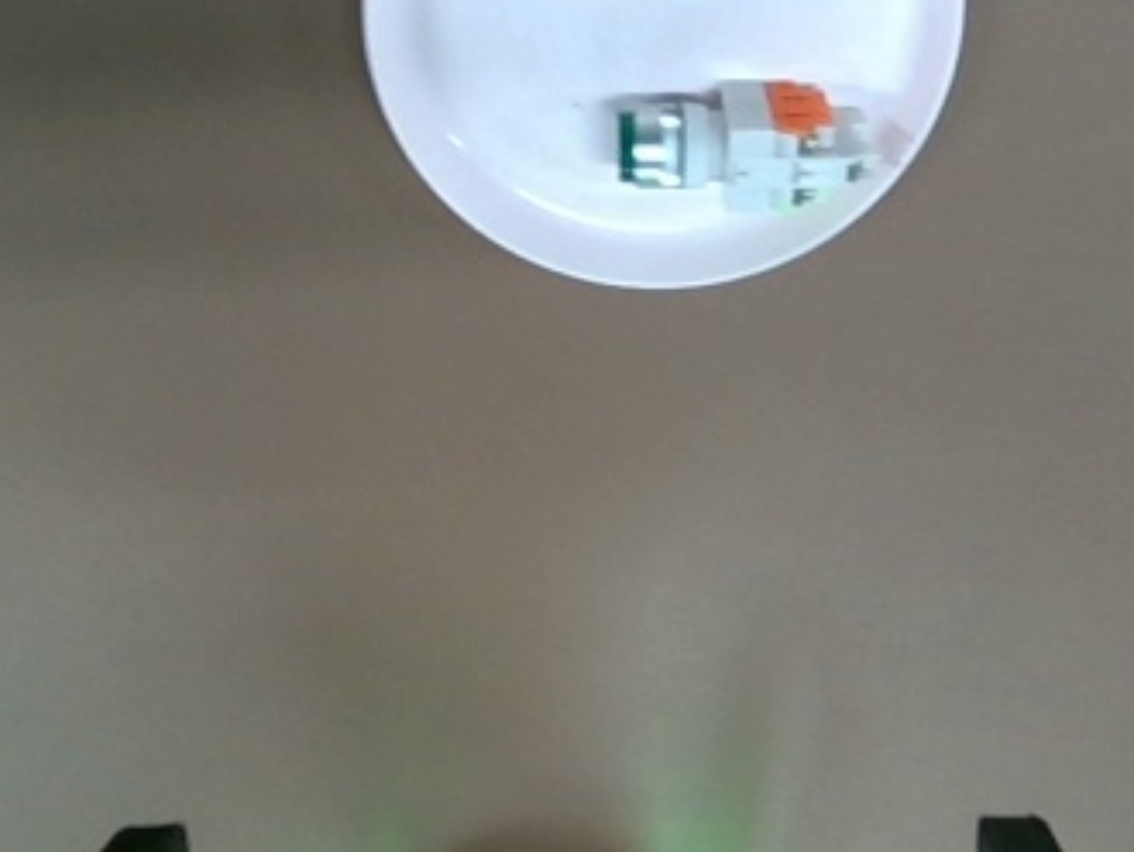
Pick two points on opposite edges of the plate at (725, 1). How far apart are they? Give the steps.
Physical span ≈ 18.4 cm
Edge pixels: (365, 1), (963, 1)
Apparent span = 963 - 365 = 598 px
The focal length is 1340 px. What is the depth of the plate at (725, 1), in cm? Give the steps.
Depth = focal length * physical span / apparent span = 1340 * 18.4 / 598 = 41.2 cm
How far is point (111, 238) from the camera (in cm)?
46.1
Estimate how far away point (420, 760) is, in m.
0.633
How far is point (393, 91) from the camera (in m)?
0.418
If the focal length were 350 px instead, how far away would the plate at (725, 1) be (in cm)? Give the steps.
Depth = focal length * physical span / apparent span = 350 * 18.4 / 598 = 10.8 cm
